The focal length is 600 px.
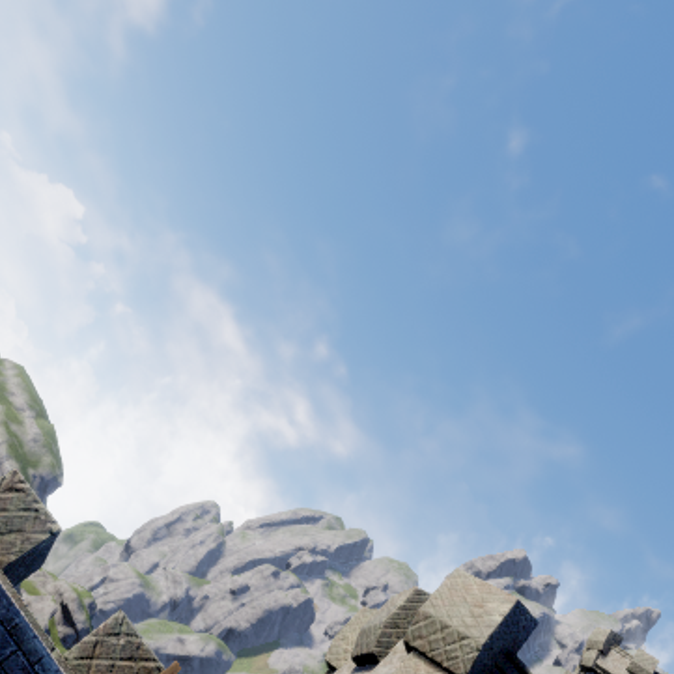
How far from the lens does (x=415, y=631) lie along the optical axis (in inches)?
418

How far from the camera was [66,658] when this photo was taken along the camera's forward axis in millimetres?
8392

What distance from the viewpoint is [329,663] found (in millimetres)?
14292

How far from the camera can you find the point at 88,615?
6514 cm

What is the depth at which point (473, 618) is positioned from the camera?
10436 millimetres

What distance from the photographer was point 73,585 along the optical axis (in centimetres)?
6916

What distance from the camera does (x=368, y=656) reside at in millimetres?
12168

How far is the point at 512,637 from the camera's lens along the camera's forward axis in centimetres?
1067
